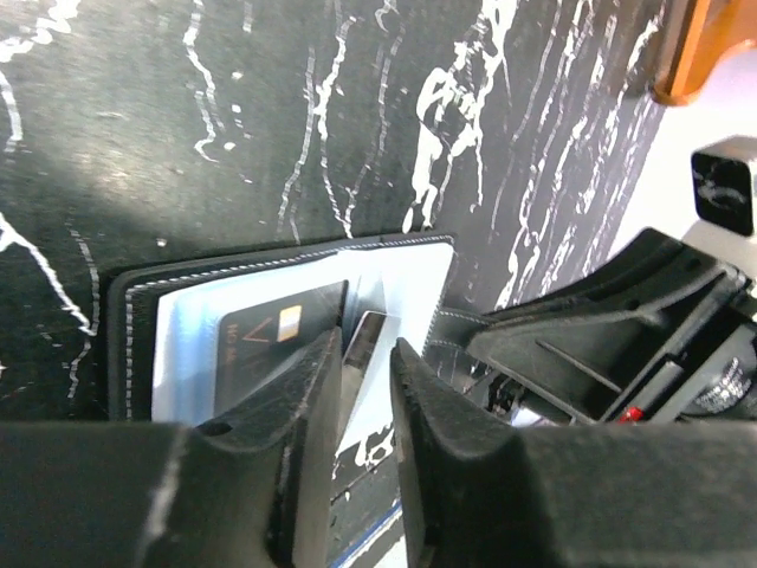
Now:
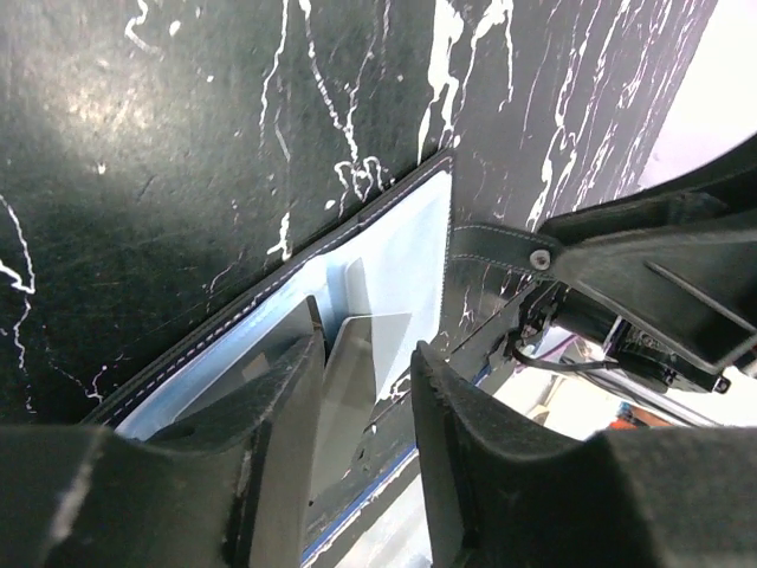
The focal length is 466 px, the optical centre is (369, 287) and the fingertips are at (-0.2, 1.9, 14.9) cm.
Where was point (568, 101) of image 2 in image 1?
[530, 206]
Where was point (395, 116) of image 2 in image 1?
[384, 213]
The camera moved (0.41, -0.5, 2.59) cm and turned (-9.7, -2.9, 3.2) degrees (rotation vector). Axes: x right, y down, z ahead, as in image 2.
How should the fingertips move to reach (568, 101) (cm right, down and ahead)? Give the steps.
Same point in image 1: (530, 206)
Lens distortion: small, but the shift is too small to rely on once the turn is undone
Depth ≈ 26.5 cm
Right of the camera = (x - centre x) * depth / focal length = (568 - 369) * 26.5 / 466 = 11.3 cm
Down from the camera = (y - centre y) * depth / focal length = (101 - 287) * 26.5 / 466 = -10.6 cm
From the fingertips = (right, down, depth) - fingertips = (11.3, -10.6, 26.5) - (-0.2, 1.9, 14.9) = (11.5, -12.5, 11.6) cm
Is that point where the fingertips would close? no
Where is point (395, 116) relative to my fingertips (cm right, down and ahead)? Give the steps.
Same point in image 1: (384, 213)
Lens distortion: small, but the shift is too small to rely on once the turn is undone
Depth ≈ 14.8 cm
Right of the camera = (x - centre x) * depth / focal length = (395 - 369) * 14.8 / 466 = 0.8 cm
Down from the camera = (y - centre y) * depth / focal length = (116 - 287) * 14.8 / 466 = -5.4 cm
From the fingertips = (right, down, depth) - fingertips = (0.8, -5.4, 14.8) - (-0.2, 1.9, 14.9) = (1.0, -7.3, -0.1) cm
Is that point where the fingertips would close? no
